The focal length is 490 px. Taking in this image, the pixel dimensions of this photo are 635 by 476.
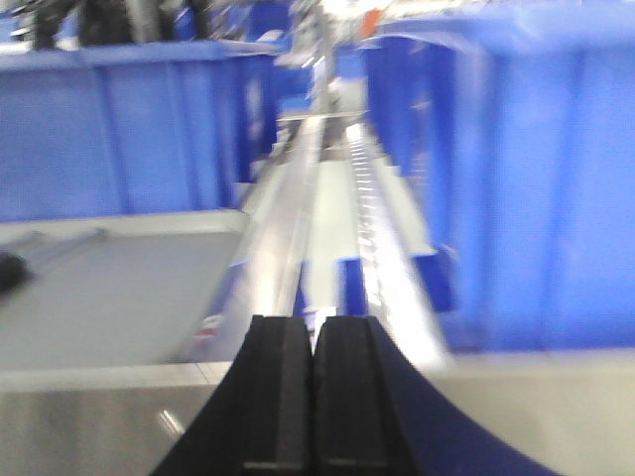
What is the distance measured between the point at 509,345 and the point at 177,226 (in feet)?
1.001

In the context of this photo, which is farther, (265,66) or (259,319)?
(265,66)

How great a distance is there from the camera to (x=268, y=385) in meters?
0.082

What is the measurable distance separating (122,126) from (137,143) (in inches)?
0.73

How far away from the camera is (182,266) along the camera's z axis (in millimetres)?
372

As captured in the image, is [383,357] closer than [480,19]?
Yes

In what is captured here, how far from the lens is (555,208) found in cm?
21.2

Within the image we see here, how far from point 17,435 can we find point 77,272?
18.2cm

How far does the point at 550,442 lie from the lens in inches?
8.31

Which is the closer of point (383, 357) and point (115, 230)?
point (383, 357)

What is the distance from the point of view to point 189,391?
0.652 ft

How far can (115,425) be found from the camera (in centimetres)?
21.0

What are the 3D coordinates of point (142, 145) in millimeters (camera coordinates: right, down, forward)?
(-155, -69, 441)

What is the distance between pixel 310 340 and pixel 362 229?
35.0 centimetres

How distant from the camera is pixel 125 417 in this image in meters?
0.210

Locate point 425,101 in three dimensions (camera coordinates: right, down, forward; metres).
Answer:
(0.084, -0.092, 0.377)

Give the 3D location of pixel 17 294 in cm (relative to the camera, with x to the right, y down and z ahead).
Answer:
(-20.8, 5.0, 34.6)

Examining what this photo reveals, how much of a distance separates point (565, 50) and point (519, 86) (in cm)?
2.2

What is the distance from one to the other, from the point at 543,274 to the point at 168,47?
335mm

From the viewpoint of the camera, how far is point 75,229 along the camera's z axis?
0.454 meters

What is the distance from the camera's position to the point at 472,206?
0.238 m

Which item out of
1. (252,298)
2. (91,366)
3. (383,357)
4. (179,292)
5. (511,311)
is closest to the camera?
(383,357)

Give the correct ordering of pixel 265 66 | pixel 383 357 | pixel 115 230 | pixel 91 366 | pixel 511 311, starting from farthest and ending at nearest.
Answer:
pixel 265 66 > pixel 115 230 > pixel 91 366 > pixel 511 311 > pixel 383 357
